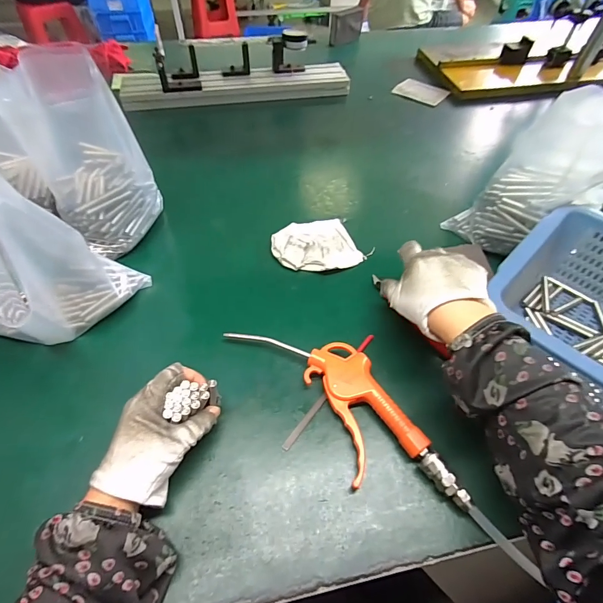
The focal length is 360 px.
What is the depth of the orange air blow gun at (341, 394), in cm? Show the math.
Edge pixels: (224, 333), (469, 507)
Physical span: about 30.5 cm
Span in the image = sqrt((469 - 224)^2 + (507 - 333)^2) = 301 px
Depth = focal length * physical span / span in the image = 360 * 30.5 / 301 = 36.5 cm
